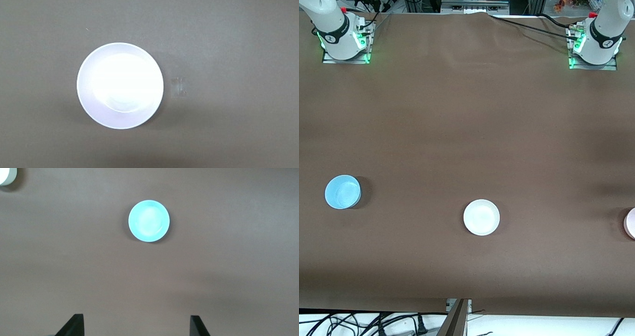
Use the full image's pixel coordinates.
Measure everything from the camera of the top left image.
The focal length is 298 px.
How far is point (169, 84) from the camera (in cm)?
45.5
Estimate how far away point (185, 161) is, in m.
0.475
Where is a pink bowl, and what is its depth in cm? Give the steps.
Pixel: (120, 87)
Edges: (80, 66), (159, 105)
Span in pixels = √((159 - 80)² + (105 - 66)²) = 88 px
Actual span ≈ 12.7 cm
Depth = focal length × actual span / span in pixels = 298 × 12.7 / 88 = 43.0 cm
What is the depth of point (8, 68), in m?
0.446
